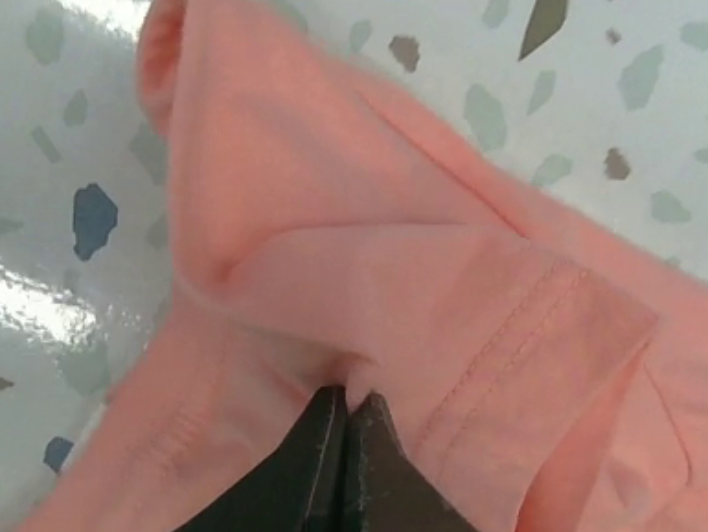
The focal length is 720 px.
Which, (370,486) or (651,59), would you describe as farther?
(651,59)

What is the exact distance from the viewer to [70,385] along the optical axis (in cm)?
21.5

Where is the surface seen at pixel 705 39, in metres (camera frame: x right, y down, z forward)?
(0.114, -0.074, 0.228)

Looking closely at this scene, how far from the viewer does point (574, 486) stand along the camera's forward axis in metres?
0.207

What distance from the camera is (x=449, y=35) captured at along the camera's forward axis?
21.6 cm

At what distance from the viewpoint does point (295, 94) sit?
197 millimetres

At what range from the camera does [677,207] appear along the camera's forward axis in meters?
0.236

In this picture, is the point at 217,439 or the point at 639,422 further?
the point at 639,422

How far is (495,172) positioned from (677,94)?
0.068m

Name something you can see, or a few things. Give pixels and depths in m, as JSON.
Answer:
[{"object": "pink cloth", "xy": [398, 282], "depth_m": 0.188}]

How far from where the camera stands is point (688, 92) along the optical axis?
23.0 centimetres

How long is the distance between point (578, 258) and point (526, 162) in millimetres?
35

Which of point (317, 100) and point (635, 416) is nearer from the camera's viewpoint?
point (317, 100)

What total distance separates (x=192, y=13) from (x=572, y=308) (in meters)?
0.129

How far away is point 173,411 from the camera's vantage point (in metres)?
0.208

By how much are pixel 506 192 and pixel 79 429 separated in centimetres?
14.8

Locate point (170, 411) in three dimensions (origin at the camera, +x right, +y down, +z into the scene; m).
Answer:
(-0.053, 0.042, 0.208)

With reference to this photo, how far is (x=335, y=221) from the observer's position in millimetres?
203
